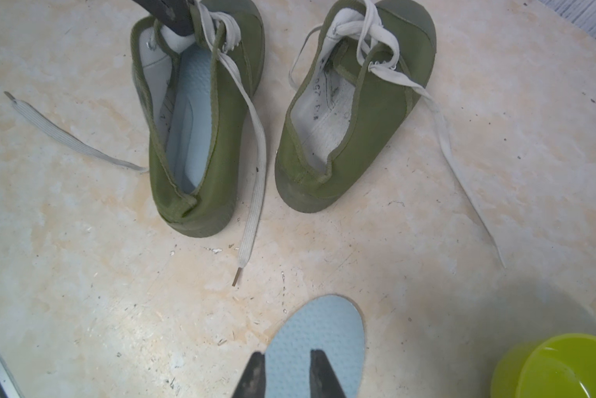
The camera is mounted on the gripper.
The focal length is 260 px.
How much do I need to move up or down, in my own frame, to center the gripper on the lime bowl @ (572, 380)? (Unit: mm) Format: JSON Positive means up.
Answer:
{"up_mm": -131}
How far is the grey-blue insole @ (326, 326) in front of your fingers, counting only the direction they point? (Unit: mm) Format: JSON
Answer:
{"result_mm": 100}
how far do the fingers have to go forward to get to the lime bowl
(Unit: mm) Format: JSON
Answer:
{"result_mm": 74}
How far must I translate sideways so my jaws align with the lime bowl? (Unit: mm) Format: JSON Positive means right.
Answer:
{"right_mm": 235}
Give the lateral move that would center the gripper on the grey-blue insole @ (326, 326). (Unit: mm) Format: JSON Use signs: + is right.
Answer:
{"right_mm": 30}
